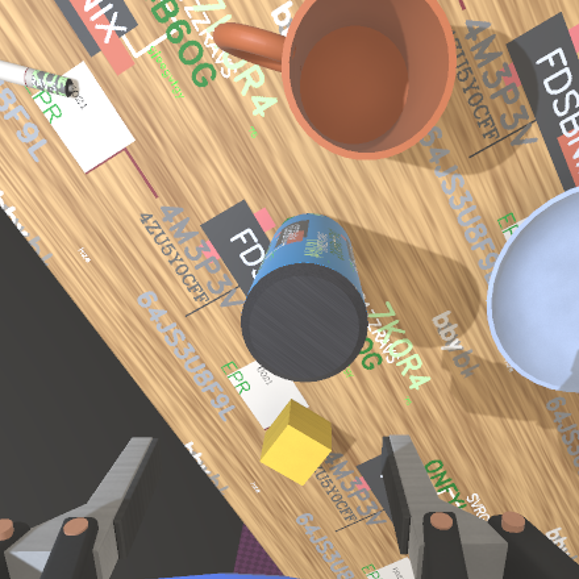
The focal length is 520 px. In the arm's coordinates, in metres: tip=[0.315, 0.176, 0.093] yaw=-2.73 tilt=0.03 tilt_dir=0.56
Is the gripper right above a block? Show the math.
Block: pixel (296, 442)
Where the gripper would land: (289, 343)
Error right in the image ≈ -0.002 m
Error up in the image ≈ -0.115 m
Image right, in the arm's axes = (cos(yaw), sin(yaw)) = (cos(-2.73), sin(-2.73)) = (-0.916, -0.400)
Image up, in the arm's axes = (-sin(yaw), cos(yaw)) = (0.400, -0.916)
Move = error right * image right + error up * image up = -0.002 * (-0.916, -0.400) + (-0.115) * (0.400, -0.916) = (-0.044, 0.106) m
Target = tip + move = (0.315, 0.176) + (-0.044, 0.106) = (0.271, 0.282) m
Distance to move = sqrt((-0.044)^2 + 0.106^2) = 0.115 m
Lined up (within 0.02 m)? 0.115 >= 0.02, so no
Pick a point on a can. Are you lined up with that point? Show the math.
Can: pixel (305, 303)
Where the gripper would land: (289, 343)
Error right in the image ≈ 0.007 m
Error up in the image ≈ 0.018 m
Image right, in the arm's axes = (cos(yaw), sin(yaw)) = (cos(-2.73), sin(-2.73)) = (-0.916, -0.400)
Image up, in the arm's axes = (-sin(yaw), cos(yaw)) = (0.400, -0.916)
Move = error right * image right + error up * image up = 0.007 * (-0.916, -0.400) + 0.018 * (0.400, -0.916) = (0.001, -0.019) m
Target = tip + move = (0.315, 0.176) + (0.001, -0.019) = (0.316, 0.157) m
Distance to move = sqrt(0.001^2 + (-0.019)^2) = 0.019 m
Lined up (within 0.02 m)? 0.019 < 0.02, so yes
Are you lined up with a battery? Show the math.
Battery: pixel (29, 76)
Where the gripper would land: (289, 343)
Error right in the image ≈ -0.153 m
Error up in the image ≈ 0.108 m
Image right, in the arm's axes = (cos(yaw), sin(yaw)) = (cos(-2.73), sin(-2.73)) = (-0.916, -0.400)
Image up, in the arm's axes = (-sin(yaw), cos(yaw)) = (0.400, -0.916)
Move = error right * image right + error up * image up = -0.153 * (-0.916, -0.400) + 0.108 * (0.400, -0.916) = (0.183, -0.038) m
Target = tip + move = (0.315, 0.176) + (0.183, -0.038) = (0.498, 0.138) m
Distance to move = sqrt(0.183^2 + (-0.038)^2) = 0.187 m
Lined up (within 0.02 m)? 0.187 >= 0.02, so no
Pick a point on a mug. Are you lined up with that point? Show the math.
Mug: pixel (358, 70)
Where the gripper would land: (289, 343)
Error right in the image ≈ 0.033 m
Error up in the image ≈ 0.115 m
Image right, in the arm's axes = (cos(yaw), sin(yaw)) = (cos(-2.73), sin(-2.73)) = (-0.916, -0.400)
Image up, in the arm's axes = (-sin(yaw), cos(yaw)) = (0.400, -0.916)
Move = error right * image right + error up * image up = 0.033 * (-0.916, -0.400) + 0.115 * (0.400, -0.916) = (0.016, -0.119) m
Target = tip + move = (0.315, 0.176) + (0.016, -0.119) = (0.331, 0.057) m
Distance to move = sqrt(0.016^2 + (-0.119)^2) = 0.120 m
Lined up (within 0.02 m)? 0.120 >= 0.02, so no
